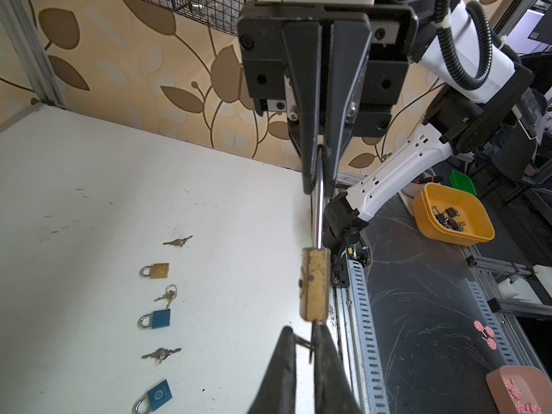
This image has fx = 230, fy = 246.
**Which way should the camera turn, right or left, for the key located at 179,242 to still be visible after whatever is at the centre of the current view has left the frame?**
left

**If the image were cropped to keep only x < width / 2, would the yellow tub located at 439,196 be cut out?**
yes

**To shove the key located at 179,242 toward the middle of the image, which side of it do you press on, right or left?**
left

